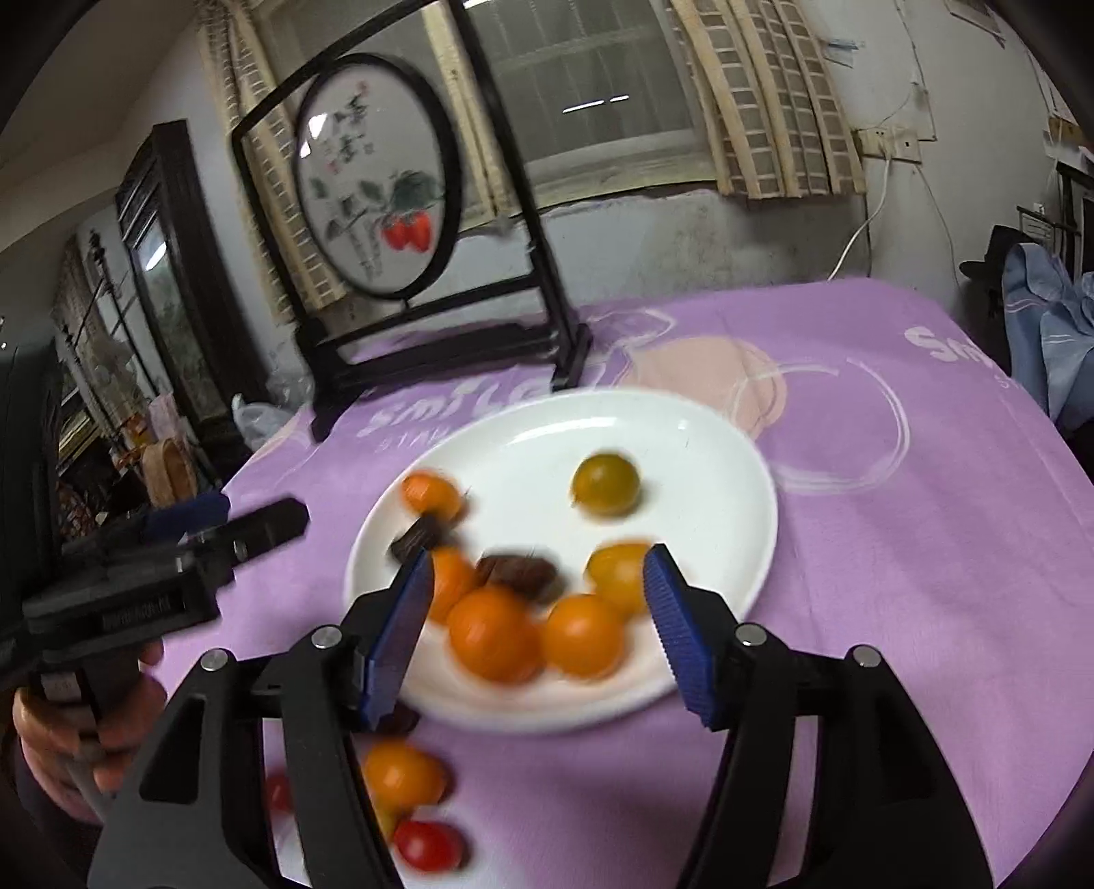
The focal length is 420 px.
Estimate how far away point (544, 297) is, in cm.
38.7
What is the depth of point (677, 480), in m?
0.259
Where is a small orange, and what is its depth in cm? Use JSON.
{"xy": [582, 628], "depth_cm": 15.9}
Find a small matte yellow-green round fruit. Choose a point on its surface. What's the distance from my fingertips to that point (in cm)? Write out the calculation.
Where the fingertips would meet: at (545, 562), depth ~ 12.9 cm
Small matte yellow-green round fruit: at (606, 485), depth ~ 23.4 cm
Ahead = object depth - fingertip depth = 23.4 - 12.9 = 10.5 cm
Right of the fingertips ~ 3.5 cm
Down from the fingertips ~ -1.4 cm
Total distance = sqrt(ahead**2 + right**2 + down**2) = sqrt(10.5**2 + 3.5**2 + (-1.4)**2) = 11.2 cm
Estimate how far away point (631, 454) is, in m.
0.291
